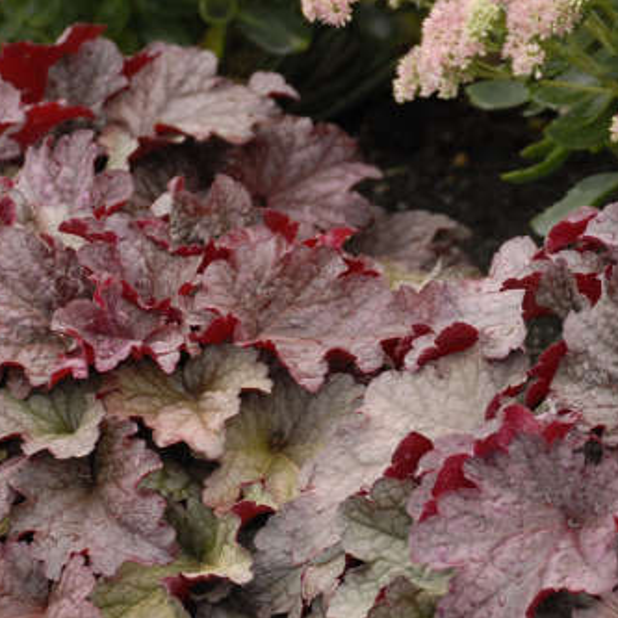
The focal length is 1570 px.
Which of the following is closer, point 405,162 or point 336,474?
point 336,474

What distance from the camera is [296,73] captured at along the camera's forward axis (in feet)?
13.5

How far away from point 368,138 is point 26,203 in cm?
181

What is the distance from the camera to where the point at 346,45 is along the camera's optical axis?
414cm

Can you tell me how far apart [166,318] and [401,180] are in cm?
175

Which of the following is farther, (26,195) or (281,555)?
(26,195)

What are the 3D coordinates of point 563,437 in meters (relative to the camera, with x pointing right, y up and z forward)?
(0.30, -0.15, 1.86)

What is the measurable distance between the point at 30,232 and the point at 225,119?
69cm

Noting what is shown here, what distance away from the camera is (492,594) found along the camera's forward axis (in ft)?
5.81

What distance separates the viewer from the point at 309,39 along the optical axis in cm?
370

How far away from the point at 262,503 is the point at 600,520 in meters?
0.57

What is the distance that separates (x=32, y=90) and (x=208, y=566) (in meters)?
1.22

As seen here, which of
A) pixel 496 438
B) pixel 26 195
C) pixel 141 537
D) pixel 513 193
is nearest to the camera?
pixel 496 438

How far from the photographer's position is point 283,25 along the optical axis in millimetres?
3727

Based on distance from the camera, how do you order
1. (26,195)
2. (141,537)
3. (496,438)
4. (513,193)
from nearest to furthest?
(496,438), (141,537), (26,195), (513,193)

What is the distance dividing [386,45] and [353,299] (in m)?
1.86

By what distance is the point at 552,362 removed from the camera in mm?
2014

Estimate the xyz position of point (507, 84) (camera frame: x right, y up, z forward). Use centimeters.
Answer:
(39, 45, 311)

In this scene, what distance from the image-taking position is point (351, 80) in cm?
415

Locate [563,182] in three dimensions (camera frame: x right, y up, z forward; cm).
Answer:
(63, 31, 388)

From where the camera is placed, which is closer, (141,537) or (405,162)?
(141,537)

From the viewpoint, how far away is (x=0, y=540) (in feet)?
7.71

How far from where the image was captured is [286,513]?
2128mm
